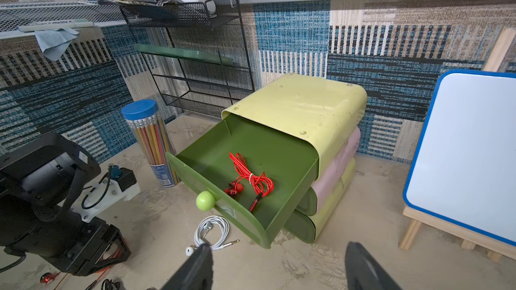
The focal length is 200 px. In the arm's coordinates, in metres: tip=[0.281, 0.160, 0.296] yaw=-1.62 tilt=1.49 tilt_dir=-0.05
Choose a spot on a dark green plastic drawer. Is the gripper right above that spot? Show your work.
Dark green plastic drawer: pixel (244, 222)
Where the gripper would land: below the picture
Error right in the picture ≈ -0.047 m
Error up in the picture ≈ 0.099 m
Picture right, in the arm's axes = (cos(yaw), sin(yaw)) = (cos(-1.62), sin(-1.62)) = (-0.049, -0.999)
Picture up, in the arm's axes = (-sin(yaw), cos(yaw)) = (0.999, -0.049)
Move = error right · picture right + error up · picture up = -0.047 · (-0.049, -0.999) + 0.099 · (0.999, -0.049) = (0.101, 0.042) m
Target = tip + move = (0.281, 0.160) + (0.101, 0.042) = (0.382, 0.202) m
Distance to move = √(0.101² + 0.042²) = 0.109 m
Lined up (within 0.02 m)? 0.109 ≥ 0.02, so no
